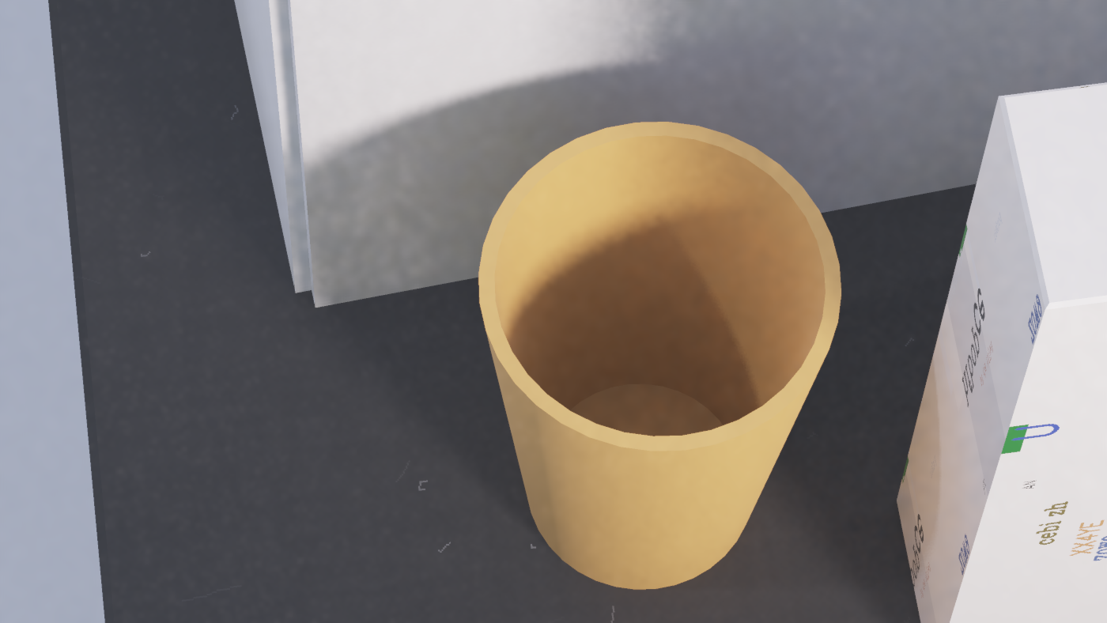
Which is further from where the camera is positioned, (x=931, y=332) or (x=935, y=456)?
(x=931, y=332)

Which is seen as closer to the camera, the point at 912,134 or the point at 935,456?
the point at 935,456

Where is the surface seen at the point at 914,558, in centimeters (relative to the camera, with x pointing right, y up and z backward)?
(7.4, -5.1, -85.9)

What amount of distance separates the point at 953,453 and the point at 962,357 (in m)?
0.029

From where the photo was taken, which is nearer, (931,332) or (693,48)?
(693,48)

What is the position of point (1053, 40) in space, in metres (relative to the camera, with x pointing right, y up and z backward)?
(0.102, 0.055, -0.848)

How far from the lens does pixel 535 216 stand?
80.0 centimetres

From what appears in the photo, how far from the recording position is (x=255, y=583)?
86.3 cm

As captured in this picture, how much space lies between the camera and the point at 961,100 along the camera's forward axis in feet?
2.838

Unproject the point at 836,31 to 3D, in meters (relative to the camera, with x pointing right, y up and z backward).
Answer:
(0.056, 0.055, -0.824)

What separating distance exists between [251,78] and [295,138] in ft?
0.276

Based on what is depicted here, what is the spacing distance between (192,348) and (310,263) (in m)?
0.033

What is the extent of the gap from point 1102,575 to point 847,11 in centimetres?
12.1

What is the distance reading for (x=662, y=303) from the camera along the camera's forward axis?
0.850 m

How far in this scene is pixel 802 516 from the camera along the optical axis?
87.2 cm

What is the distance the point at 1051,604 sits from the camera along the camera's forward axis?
2.705 feet

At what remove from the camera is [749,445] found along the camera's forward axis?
78.2 cm

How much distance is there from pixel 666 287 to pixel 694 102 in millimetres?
38

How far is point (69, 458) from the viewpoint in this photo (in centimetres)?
165.2

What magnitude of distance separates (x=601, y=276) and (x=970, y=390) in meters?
0.099

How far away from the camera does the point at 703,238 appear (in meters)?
0.825
